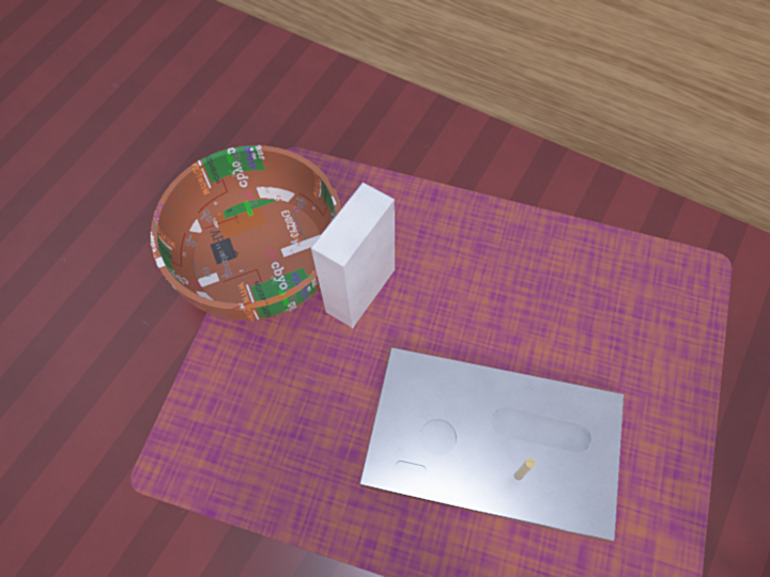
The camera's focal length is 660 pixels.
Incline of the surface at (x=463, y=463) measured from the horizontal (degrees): 0
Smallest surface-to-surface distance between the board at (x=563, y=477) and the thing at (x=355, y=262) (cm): 3
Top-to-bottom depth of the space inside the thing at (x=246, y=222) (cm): 4
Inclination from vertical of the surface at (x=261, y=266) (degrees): 90
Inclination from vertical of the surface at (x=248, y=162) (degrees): 6
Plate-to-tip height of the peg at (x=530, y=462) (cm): 4
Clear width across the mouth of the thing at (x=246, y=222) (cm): 12
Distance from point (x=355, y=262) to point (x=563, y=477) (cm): 18
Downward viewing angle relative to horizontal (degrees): 64
